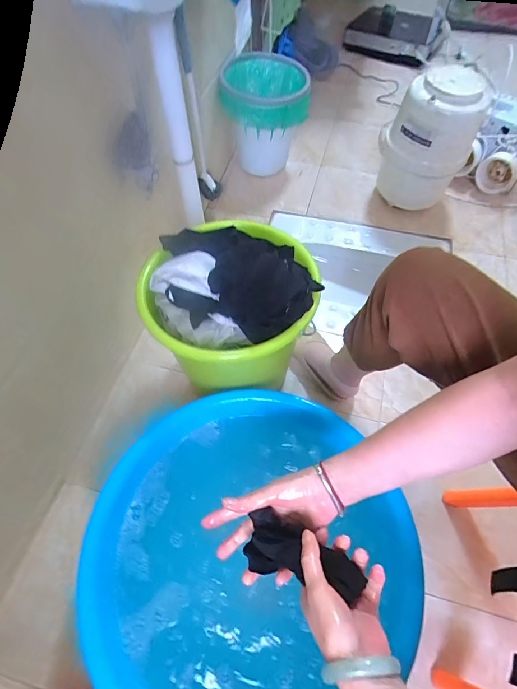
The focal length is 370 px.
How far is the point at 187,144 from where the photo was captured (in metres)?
0.82

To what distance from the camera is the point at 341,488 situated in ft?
1.37

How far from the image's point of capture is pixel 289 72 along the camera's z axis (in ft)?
3.56

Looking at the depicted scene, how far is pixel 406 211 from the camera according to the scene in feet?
3.77

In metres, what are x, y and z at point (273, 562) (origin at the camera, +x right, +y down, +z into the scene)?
(0.017, 0.246, 0.414)

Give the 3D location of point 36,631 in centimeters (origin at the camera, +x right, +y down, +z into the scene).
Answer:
(-39.1, 50.6, 64.9)

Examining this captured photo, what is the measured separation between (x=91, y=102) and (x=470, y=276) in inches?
25.54

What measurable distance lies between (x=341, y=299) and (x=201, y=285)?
71.9 cm

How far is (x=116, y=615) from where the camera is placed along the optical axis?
543 mm

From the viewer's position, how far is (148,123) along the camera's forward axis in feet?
2.28

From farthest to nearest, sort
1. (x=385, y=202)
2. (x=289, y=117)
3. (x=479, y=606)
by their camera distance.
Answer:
(x=385, y=202) > (x=289, y=117) > (x=479, y=606)

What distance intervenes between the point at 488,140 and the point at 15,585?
1603 mm

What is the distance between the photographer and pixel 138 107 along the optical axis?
669 mm

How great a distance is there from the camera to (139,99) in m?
0.66

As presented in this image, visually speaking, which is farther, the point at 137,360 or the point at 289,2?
the point at 289,2

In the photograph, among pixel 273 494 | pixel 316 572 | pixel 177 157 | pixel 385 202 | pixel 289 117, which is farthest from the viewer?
pixel 385 202

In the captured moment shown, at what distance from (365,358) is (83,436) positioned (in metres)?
0.61

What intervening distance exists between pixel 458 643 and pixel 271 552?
463mm

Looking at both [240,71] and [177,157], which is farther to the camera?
[240,71]

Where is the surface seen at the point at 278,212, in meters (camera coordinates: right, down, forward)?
(0.063, -0.421, 1.172)

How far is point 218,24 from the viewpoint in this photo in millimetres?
891

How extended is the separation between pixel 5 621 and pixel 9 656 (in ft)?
0.17
